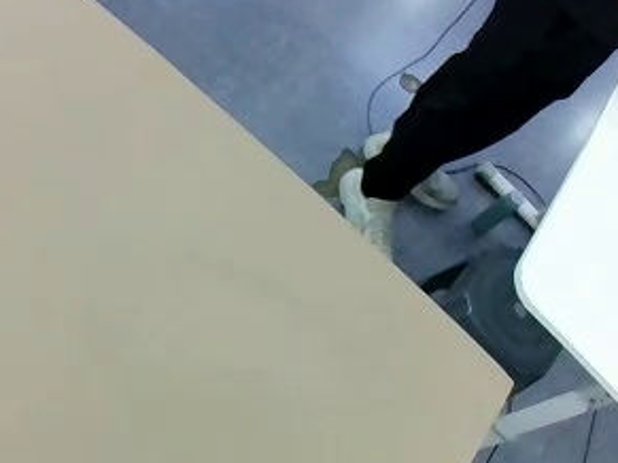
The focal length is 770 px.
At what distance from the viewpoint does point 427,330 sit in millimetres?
945

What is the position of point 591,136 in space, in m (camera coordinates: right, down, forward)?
(0.492, -0.175, 1.283)

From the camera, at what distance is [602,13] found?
1303 mm

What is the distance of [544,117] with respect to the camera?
2677 mm

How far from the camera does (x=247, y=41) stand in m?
2.239

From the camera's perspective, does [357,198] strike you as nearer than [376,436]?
No

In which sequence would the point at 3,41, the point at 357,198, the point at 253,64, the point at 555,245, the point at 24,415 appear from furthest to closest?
the point at 253,64
the point at 357,198
the point at 555,245
the point at 3,41
the point at 24,415

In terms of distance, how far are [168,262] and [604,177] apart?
2.581 ft

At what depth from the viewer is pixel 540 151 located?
258.1cm

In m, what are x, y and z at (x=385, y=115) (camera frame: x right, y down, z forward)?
(0.234, -0.355, 2.332)

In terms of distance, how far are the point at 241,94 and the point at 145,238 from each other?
135.8cm

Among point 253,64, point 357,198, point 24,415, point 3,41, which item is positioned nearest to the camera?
point 24,415

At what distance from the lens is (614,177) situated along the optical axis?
4.153 feet

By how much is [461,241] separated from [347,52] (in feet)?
2.255

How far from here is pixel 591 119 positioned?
110.60 inches

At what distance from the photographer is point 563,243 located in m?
1.135

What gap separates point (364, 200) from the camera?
2035mm

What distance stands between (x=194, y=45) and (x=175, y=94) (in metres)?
1.272

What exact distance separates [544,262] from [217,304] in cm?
51.9

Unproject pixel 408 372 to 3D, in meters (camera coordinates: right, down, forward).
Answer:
(0.121, 0.166, 0.906)

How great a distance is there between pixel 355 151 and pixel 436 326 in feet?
4.217

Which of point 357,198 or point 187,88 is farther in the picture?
point 357,198

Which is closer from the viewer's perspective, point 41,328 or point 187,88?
point 41,328
